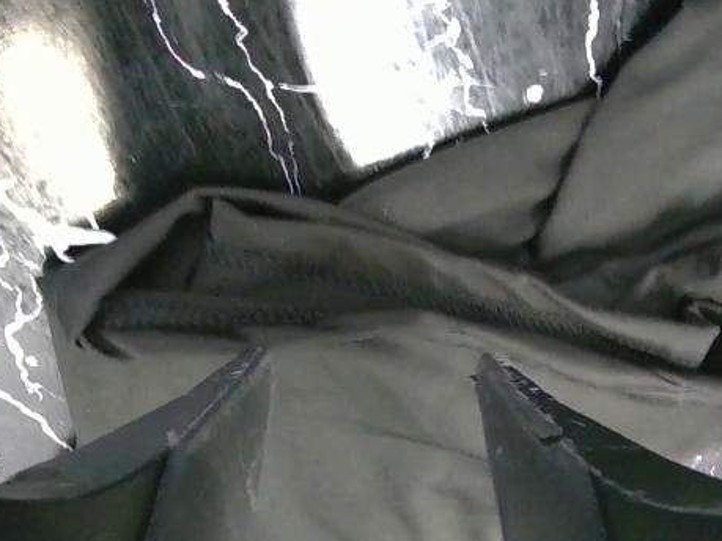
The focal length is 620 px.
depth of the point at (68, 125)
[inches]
Approximately 5.8 in.

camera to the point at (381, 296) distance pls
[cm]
About 16.9 cm from the camera.

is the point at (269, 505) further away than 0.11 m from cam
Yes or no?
yes

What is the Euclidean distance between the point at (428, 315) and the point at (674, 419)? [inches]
Around 4.1 in, point to point.

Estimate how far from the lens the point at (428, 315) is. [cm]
Maybe 16.3 cm.

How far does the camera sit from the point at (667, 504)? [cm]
Maybe 6.3 cm.

